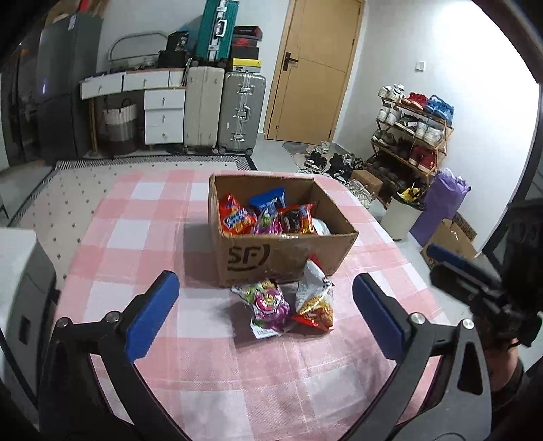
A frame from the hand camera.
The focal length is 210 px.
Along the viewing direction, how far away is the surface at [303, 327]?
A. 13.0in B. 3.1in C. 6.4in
A
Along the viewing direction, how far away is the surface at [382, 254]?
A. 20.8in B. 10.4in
A
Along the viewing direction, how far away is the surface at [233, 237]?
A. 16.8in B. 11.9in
B
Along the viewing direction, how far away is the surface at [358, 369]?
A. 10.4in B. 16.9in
A
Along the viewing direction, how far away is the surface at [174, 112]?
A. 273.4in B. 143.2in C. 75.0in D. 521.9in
C
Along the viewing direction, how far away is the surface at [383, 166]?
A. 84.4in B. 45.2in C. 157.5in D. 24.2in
A
